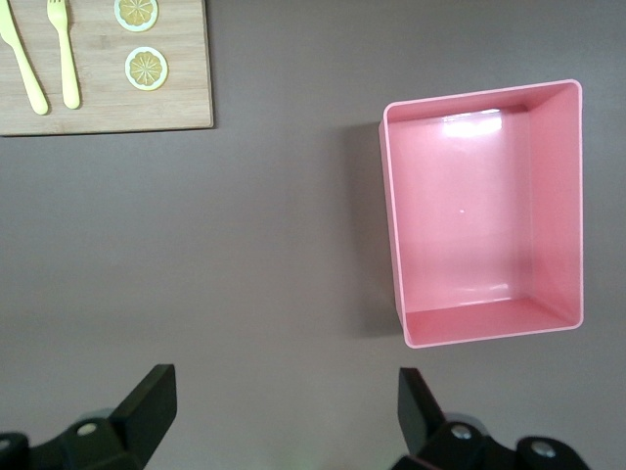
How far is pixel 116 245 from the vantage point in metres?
0.587

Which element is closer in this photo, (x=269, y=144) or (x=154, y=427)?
(x=154, y=427)

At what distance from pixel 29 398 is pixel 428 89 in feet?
2.662

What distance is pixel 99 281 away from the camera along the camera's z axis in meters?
0.596

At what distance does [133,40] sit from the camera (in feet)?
1.746

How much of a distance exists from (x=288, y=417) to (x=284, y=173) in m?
0.406

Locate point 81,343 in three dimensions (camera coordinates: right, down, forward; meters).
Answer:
(-0.382, 0.174, 0.613)

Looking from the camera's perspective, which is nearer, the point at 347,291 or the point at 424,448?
the point at 424,448

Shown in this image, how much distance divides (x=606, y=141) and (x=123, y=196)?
0.734 meters

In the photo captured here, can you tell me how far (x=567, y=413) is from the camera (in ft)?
2.085

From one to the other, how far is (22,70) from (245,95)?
312mm

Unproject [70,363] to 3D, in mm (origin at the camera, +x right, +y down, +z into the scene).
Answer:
(-404, 210, 619)

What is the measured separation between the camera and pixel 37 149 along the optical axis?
56.3 cm

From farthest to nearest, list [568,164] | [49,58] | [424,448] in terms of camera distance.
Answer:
[49,58], [568,164], [424,448]

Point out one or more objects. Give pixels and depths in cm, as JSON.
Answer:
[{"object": "bin", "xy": [479, 211], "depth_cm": 58.0}]

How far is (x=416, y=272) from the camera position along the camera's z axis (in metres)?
0.596

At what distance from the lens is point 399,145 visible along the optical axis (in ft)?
1.850

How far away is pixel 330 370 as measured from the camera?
2.047 feet
